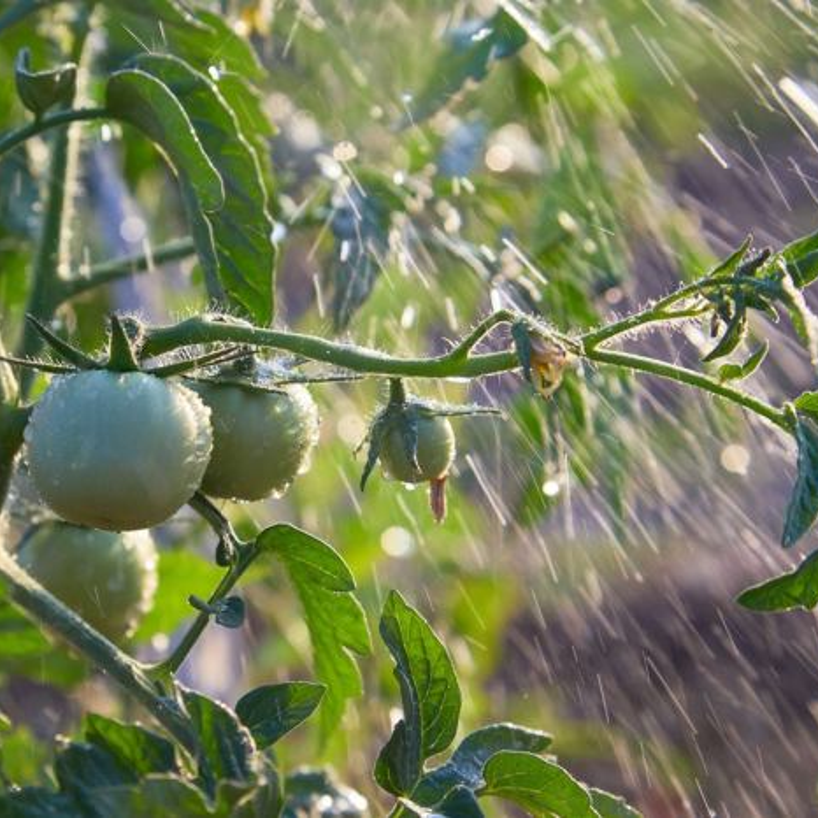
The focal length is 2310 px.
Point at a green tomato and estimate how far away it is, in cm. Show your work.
Position in the image: (118, 448)
Endpoints: (28, 450), (211, 446)
Apparent size = √((211 - 28)² + (450 - 446)²) = 183 px
Physical size ≈ 5.0 cm
Distance = focal length · physical size / apparent size = 2310 · 5.0 / 183 = 63.1 cm
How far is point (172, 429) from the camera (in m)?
0.627
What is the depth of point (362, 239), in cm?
84.4
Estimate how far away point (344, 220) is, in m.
0.860
